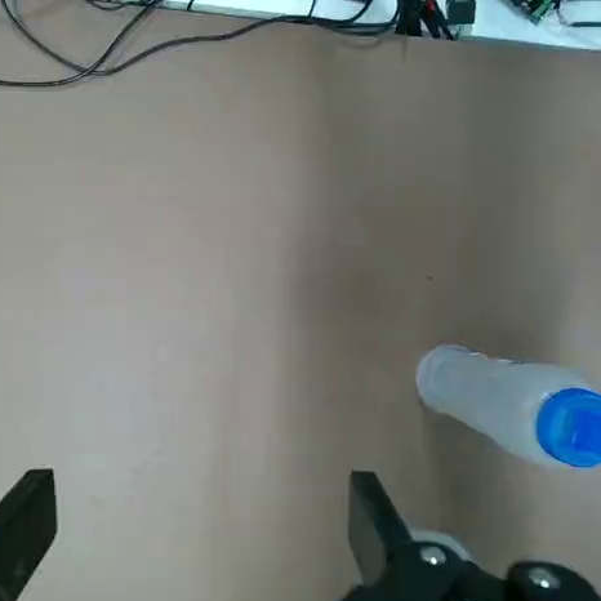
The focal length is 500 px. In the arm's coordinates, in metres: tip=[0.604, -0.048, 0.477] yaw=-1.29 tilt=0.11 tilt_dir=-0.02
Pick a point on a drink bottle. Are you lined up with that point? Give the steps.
Drink bottle: pixel (520, 414)
Where the gripper would land: (219, 349)
Error right in the picture ≈ 0.262 m
Error up in the picture ≈ -0.040 m
Picture right, in the arm's axes = (cos(yaw), sin(yaw)) = (cos(-1.29), sin(-1.29)) = (0.277, -0.961)
Picture up, in the arm's axes = (-sin(yaw), cos(yaw)) = (0.961, 0.277)
Move = error right × picture right + error up × picture up = 0.262 × (0.277, -0.961) + (-0.040) × (0.961, 0.277) = (0.034, -0.263) m
Target = tip + move = (0.604, -0.048) + (0.034, -0.263) = (0.638, -0.311) m
Distance to move = √(0.034² + (-0.263)²) = 0.265 m
Lined up (within 0.02 m)? 0.265 ≥ 0.02, so no
